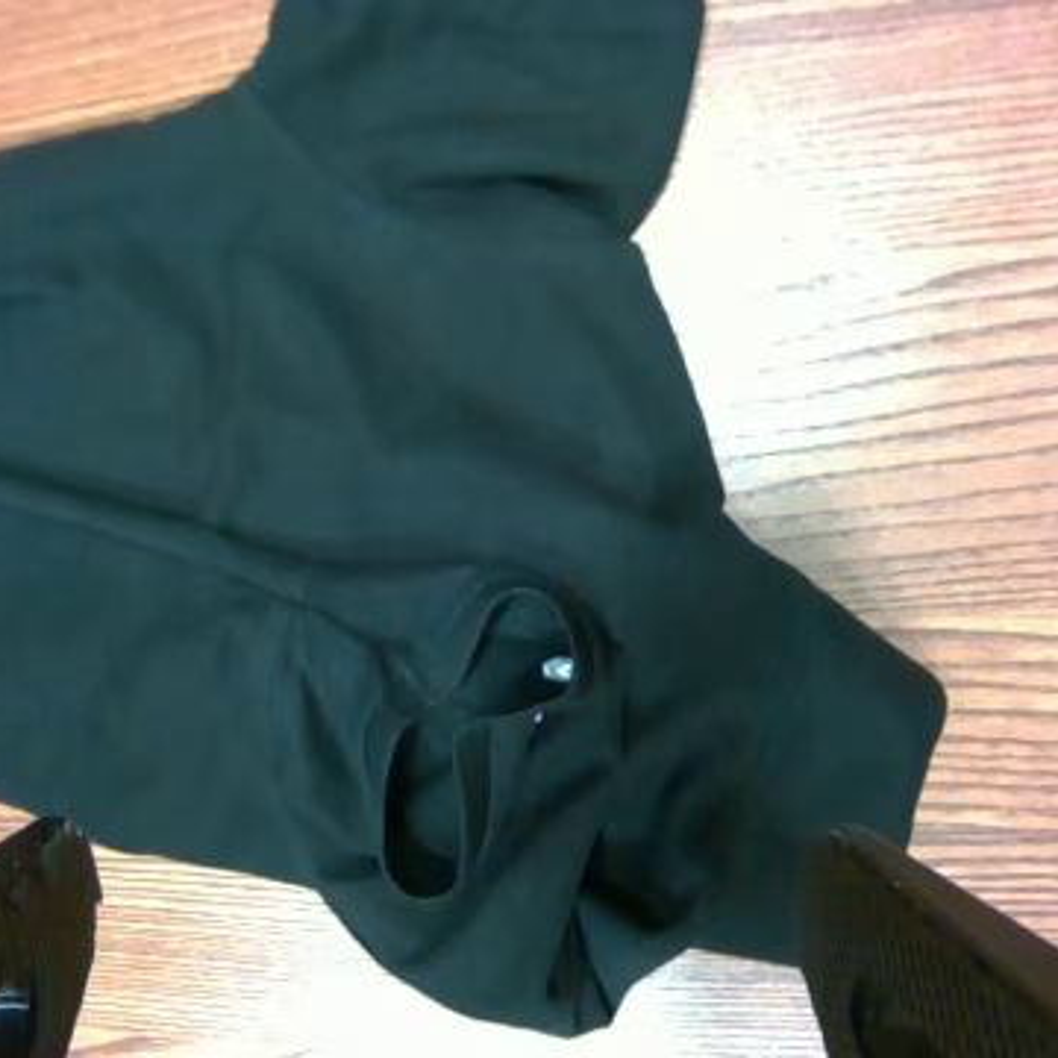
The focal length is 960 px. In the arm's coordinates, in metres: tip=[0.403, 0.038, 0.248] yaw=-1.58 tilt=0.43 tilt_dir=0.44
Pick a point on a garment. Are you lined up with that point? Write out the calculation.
Garment: pixel (104, 471)
Spot straight below the gripper: (582, 598)
Gap right in the image ≈ -0.193 m
Gap up in the image ≈ 0.043 m
Image right, in the arm's axes = (cos(yaw), sin(yaw)) = (cos(-1.58), sin(-1.58)) = (-0.009, -1.000)
Image up, in the arm's axes = (-sin(yaw), cos(yaw)) = (1.000, -0.009)
Move = gap right × image right + gap up × image up = -0.193 × (-0.009, -1.000) + 0.043 × (1.000, -0.009) = (0.045, 0.193) m
New position = tip + move = (0.403, 0.038) + (0.045, 0.193) = (0.448, 0.231) m
Length of the move = √(0.045² + 0.193²) = 0.198 m
Lined up (within 0.02 m)? 0.198 ≥ 0.02, so no
